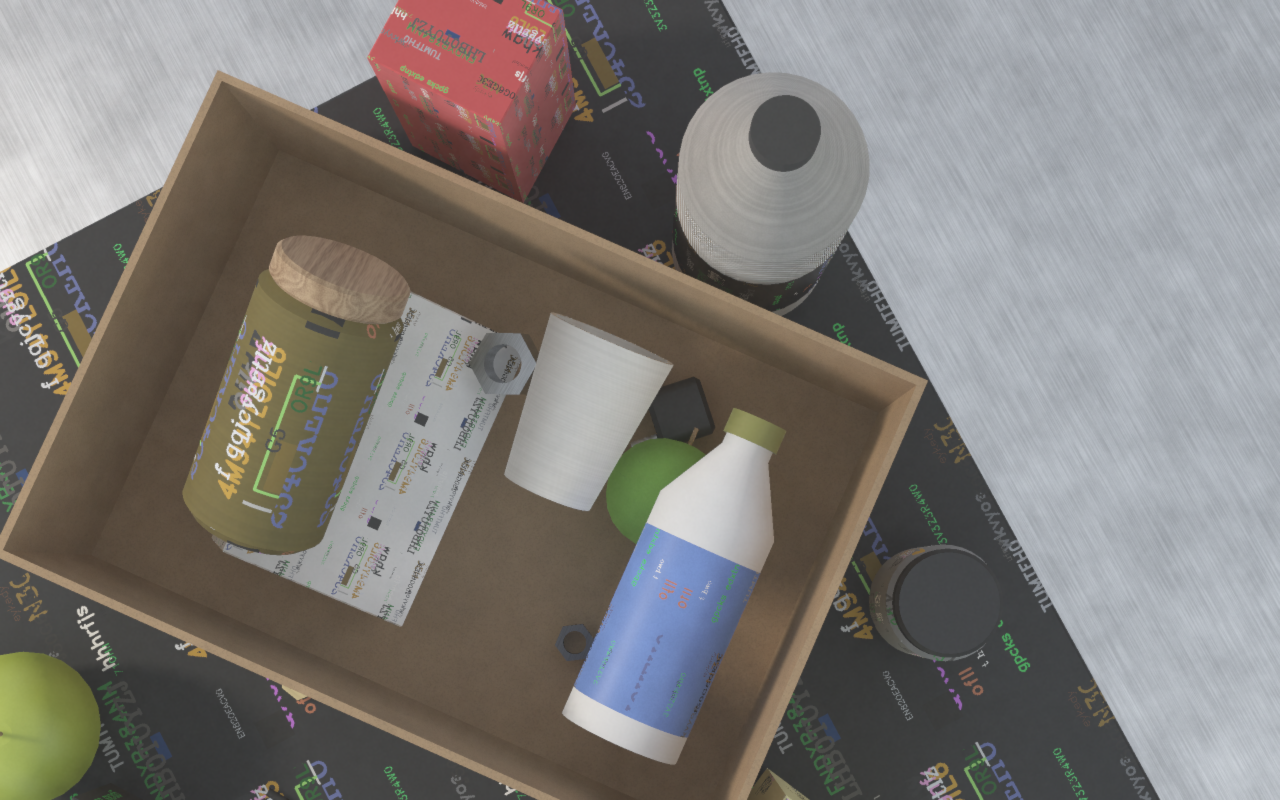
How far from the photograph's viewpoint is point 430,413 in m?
1.13

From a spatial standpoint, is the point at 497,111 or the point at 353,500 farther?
the point at 353,500

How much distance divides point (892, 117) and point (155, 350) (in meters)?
1.07

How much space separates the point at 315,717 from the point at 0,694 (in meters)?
0.17

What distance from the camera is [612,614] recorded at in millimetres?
1092

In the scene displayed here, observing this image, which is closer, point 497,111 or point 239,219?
point 497,111

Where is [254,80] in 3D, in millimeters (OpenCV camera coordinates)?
(-372, -308, 2063)

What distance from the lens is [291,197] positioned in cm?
121.5

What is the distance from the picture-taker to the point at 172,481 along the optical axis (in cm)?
120.1

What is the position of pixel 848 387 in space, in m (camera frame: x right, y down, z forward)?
(0.113, -0.007, 1.155)

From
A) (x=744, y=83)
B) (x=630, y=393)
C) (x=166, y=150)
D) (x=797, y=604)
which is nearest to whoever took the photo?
(x=744, y=83)

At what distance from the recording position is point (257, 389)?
1.02 metres

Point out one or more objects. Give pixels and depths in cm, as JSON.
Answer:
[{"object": "nut", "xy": [488, 355], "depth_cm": 112.5}]

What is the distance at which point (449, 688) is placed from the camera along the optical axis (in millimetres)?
1191

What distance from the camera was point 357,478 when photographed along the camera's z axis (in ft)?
3.69

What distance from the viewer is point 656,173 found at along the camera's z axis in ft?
4.00

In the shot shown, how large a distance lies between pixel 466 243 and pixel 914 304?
2.970ft

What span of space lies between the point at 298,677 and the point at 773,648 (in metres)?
0.28
